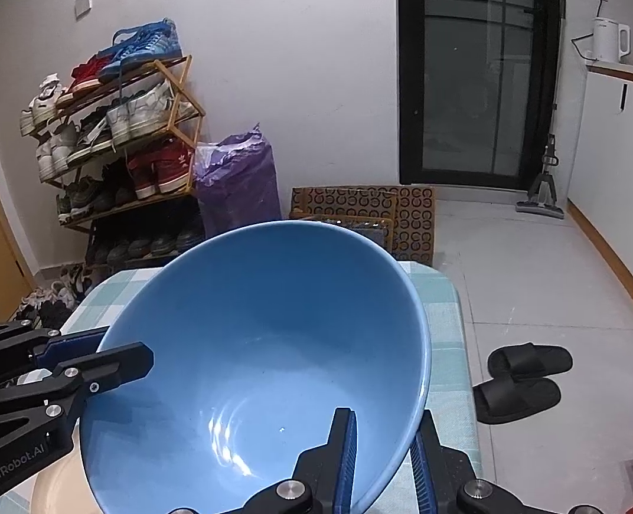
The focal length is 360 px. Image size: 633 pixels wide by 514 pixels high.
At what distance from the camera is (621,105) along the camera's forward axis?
3.359 feet

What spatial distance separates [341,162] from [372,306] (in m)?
1.118

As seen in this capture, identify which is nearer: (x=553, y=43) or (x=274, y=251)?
(x=274, y=251)

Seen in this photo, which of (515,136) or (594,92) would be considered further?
(515,136)

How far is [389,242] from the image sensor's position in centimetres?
120.9

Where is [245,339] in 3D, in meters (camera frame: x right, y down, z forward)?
(-0.044, 0.048, 0.214)

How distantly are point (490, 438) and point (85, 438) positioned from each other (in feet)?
2.745

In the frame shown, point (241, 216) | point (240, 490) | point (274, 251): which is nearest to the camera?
point (240, 490)

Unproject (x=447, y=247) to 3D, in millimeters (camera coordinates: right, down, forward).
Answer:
(542, -50, 1446)

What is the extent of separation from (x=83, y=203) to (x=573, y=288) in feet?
6.180

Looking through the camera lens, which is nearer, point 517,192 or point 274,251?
point 274,251

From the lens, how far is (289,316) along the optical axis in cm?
20.9

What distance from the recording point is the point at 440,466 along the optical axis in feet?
0.252

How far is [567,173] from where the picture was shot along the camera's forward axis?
158.4 cm

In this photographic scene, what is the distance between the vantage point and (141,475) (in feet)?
0.439

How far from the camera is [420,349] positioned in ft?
0.393

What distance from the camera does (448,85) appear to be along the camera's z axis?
158.3 centimetres

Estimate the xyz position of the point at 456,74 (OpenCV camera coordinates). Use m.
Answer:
(0.627, -0.940, 1.542)

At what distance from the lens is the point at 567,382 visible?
0.779m

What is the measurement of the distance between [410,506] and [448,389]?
0.456 feet

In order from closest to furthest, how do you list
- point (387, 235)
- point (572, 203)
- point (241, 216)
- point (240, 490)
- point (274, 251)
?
1. point (240, 490)
2. point (274, 251)
3. point (241, 216)
4. point (387, 235)
5. point (572, 203)

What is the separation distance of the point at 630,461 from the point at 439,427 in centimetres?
74.1

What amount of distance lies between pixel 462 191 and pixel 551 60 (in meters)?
0.895
